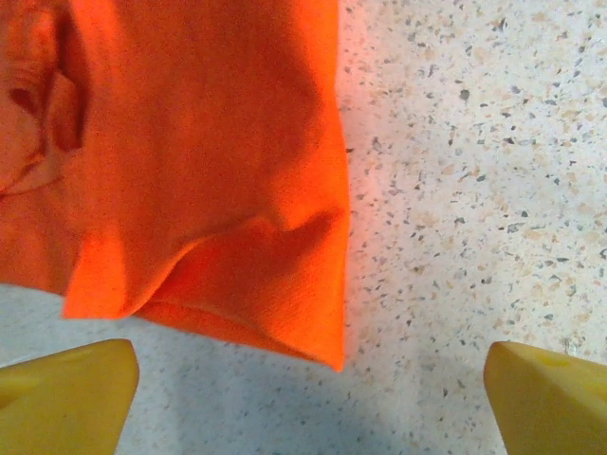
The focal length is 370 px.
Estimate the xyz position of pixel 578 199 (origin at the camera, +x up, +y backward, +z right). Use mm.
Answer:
(9, -120, 90)

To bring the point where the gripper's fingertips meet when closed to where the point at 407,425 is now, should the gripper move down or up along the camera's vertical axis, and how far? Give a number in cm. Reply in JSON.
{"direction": "down", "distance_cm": 5.1}

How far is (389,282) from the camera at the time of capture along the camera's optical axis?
0.507 feet

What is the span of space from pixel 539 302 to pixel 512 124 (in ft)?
0.206

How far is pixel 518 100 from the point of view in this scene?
4.90 inches

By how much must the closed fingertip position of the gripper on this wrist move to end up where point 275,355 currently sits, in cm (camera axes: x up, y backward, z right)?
(-3.2, -9.6, -1.6)

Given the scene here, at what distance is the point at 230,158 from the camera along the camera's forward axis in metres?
0.163

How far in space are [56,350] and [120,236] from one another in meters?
0.181

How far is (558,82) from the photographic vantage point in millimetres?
119

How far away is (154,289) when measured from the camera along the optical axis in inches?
7.44

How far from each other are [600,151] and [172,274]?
0.183 metres

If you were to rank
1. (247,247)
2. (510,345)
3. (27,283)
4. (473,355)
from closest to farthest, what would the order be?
(510,345), (473,355), (247,247), (27,283)

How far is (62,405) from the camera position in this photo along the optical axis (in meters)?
0.068

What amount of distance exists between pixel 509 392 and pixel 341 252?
78mm

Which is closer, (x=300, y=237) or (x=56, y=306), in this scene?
(x=300, y=237)

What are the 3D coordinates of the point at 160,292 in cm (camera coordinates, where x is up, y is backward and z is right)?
(-3.4, -19.4, -7.5)

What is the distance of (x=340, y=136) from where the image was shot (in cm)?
14.3

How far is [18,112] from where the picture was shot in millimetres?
241

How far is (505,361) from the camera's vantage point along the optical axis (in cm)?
8.4

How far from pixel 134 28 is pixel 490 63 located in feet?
0.567

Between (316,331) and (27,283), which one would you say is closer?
(316,331)

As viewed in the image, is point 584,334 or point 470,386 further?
point 470,386

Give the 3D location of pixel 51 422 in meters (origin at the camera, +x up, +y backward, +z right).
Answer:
(-0.035, -0.065, -0.045)

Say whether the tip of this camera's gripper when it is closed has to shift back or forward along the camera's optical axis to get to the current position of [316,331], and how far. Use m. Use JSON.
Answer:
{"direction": "forward", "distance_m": 0.059}

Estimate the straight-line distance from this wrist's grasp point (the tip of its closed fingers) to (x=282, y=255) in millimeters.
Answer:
67

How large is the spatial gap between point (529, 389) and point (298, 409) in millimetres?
135

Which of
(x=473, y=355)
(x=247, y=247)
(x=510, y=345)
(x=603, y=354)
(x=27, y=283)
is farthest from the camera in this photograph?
(x=27, y=283)
